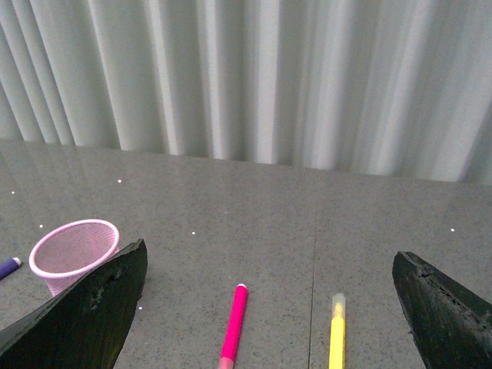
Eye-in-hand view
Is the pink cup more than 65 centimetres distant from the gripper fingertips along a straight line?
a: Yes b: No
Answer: b: No
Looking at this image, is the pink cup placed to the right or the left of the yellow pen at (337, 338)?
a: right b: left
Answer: b: left
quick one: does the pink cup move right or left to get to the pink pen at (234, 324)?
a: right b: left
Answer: a: right
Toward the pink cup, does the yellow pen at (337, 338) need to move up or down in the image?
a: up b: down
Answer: a: up
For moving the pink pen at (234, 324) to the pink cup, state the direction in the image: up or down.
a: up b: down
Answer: a: up
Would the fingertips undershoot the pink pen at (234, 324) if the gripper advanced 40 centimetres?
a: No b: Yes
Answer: a: No
